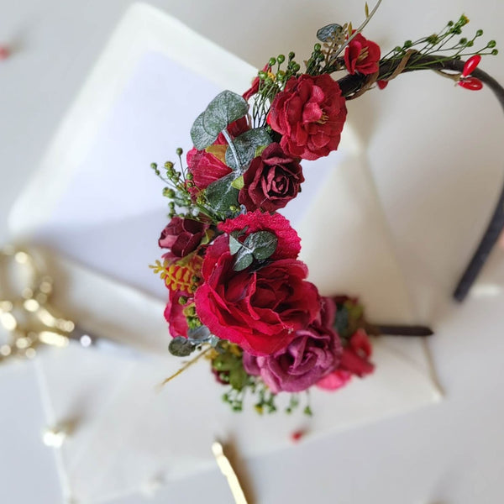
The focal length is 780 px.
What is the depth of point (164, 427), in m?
0.50
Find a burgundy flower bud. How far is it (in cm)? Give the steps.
Location: (182, 236)
Endpoints: (160, 246), (207, 224)
Size in pixels = sqrt((207 - 160)**2 + (246 - 224)**2) = 52 px
Real size ~ 2.6 cm
Distance from the camera = focal length * real size / size in pixels = 780 * 2.6 / 52 = 39.0 cm
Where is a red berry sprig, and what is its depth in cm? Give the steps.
Location: (467, 76)
Endpoints: (469, 88), (475, 55)
Size in pixels = sqrt((475 - 469)**2 + (88 - 55)**2) = 34 px
Real size ~ 1.6 cm
Distance from the camera = focal length * real size / size in pixels = 780 * 1.6 / 34 = 36.7 cm
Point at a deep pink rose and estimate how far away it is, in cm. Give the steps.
Location: (254, 301)
Endpoints: (202, 285), (314, 319)
Size in pixels = sqrt((314 - 202)**2 + (319 - 285)**2) = 117 px
Real size ~ 5.3 cm
Distance from the camera = focal length * real size / size in pixels = 780 * 5.3 / 117 = 35.3 cm
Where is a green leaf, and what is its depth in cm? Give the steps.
Location: (217, 118)
Endpoints: (192, 142), (239, 96)
Size in pixels = sqrt((239 - 192)**2 + (142 - 96)**2) = 66 px
Real size ~ 3.0 cm
Distance from the camera = focal length * real size / size in pixels = 780 * 3.0 / 66 = 35.5 cm
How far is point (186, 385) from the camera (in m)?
0.51
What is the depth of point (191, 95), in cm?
47.4
